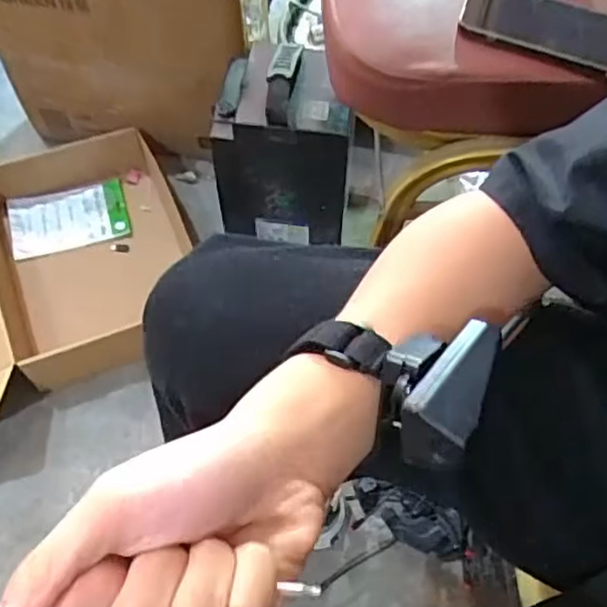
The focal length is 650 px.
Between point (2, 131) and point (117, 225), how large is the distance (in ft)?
1.021

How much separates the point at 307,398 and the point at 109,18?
840 millimetres

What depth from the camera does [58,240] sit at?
3.610 feet

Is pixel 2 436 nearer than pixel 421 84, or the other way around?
pixel 421 84

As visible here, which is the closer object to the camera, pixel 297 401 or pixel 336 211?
pixel 297 401

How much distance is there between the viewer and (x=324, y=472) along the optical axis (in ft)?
0.871

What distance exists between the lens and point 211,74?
3.402 feet

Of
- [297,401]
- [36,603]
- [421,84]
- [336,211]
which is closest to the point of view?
[36,603]

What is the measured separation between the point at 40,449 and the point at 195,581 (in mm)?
792

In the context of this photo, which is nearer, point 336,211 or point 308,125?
point 308,125

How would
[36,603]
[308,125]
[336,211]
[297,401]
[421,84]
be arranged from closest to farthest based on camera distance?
[36,603] → [297,401] → [421,84] → [308,125] → [336,211]

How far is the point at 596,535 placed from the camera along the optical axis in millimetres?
411

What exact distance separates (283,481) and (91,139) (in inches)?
38.48

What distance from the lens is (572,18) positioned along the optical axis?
61.4 cm

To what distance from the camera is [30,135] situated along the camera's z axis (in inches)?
47.73

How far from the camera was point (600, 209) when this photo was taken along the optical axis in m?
0.326

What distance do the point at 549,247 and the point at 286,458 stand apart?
199 mm

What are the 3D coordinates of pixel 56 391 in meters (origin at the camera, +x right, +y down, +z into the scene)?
(-0.343, 0.126, 0.933)

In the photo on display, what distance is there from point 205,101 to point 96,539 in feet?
3.158

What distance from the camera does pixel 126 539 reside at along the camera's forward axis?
21.5cm

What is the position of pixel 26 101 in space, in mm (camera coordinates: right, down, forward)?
(-444, -322, 1113)

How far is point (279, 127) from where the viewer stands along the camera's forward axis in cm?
84.3

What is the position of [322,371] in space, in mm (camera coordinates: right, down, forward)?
(9, 31, 286)
